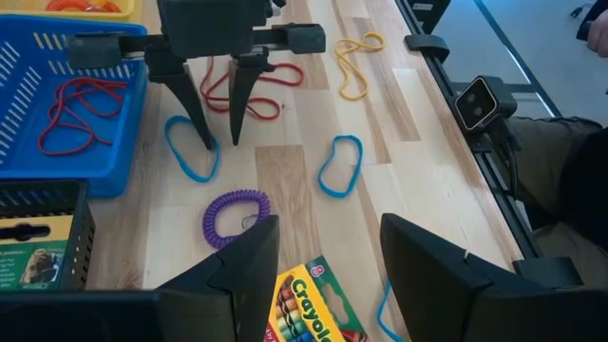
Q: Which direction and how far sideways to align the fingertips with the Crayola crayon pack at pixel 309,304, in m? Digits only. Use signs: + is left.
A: 0.008
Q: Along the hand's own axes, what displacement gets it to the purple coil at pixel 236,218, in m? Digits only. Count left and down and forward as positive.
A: [0.068, 0.064, 0.128]
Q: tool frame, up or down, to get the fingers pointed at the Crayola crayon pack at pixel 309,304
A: down
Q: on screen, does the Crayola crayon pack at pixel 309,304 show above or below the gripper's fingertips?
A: below
